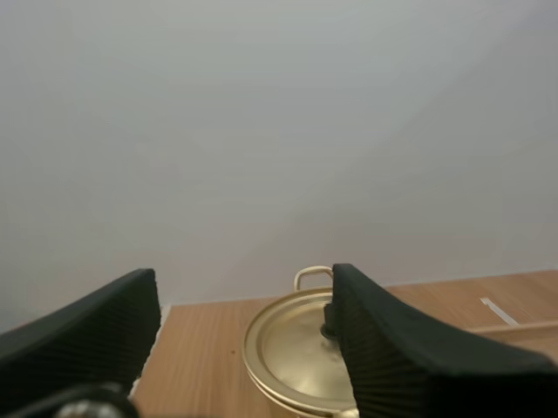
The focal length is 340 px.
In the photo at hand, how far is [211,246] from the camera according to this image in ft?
1.608

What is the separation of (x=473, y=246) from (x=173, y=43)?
1.658 ft

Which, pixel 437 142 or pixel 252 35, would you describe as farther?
pixel 437 142

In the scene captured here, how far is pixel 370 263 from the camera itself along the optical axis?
51.0cm

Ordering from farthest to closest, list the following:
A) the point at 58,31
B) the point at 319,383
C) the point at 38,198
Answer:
1. the point at 38,198
2. the point at 58,31
3. the point at 319,383

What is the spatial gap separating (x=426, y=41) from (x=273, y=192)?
0.275m

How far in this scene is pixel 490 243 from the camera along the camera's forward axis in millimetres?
513

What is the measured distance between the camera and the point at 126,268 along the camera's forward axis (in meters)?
0.494

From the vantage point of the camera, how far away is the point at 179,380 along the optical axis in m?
0.362

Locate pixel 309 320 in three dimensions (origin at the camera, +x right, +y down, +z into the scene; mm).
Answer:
(24, 109, 329)

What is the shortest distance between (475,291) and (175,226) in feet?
1.459

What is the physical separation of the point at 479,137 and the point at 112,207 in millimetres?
516

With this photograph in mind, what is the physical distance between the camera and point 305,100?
437 mm

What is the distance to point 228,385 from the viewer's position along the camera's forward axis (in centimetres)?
35.2

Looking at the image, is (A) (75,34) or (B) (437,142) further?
(B) (437,142)

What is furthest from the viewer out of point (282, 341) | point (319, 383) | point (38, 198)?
point (38, 198)

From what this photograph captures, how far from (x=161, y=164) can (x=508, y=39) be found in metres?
0.478

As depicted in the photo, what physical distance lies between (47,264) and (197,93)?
0.331 metres

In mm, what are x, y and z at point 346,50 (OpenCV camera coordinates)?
(77, -197, 422)

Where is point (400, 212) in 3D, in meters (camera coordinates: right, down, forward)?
(0.167, 0.007, 0.490)

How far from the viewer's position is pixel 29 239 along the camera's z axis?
0.474 metres

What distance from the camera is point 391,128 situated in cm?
45.4
